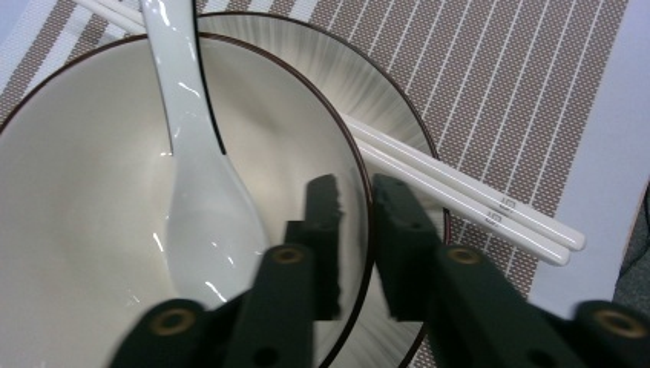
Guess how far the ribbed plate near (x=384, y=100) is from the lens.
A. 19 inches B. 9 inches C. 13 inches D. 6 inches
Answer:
D
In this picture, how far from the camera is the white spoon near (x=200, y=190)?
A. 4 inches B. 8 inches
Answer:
A
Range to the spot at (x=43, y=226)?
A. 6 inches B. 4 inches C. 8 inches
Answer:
B
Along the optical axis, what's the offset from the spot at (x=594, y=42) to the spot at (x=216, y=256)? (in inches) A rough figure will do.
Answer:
-2 inches
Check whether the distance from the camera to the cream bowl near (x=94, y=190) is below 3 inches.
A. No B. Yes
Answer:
A
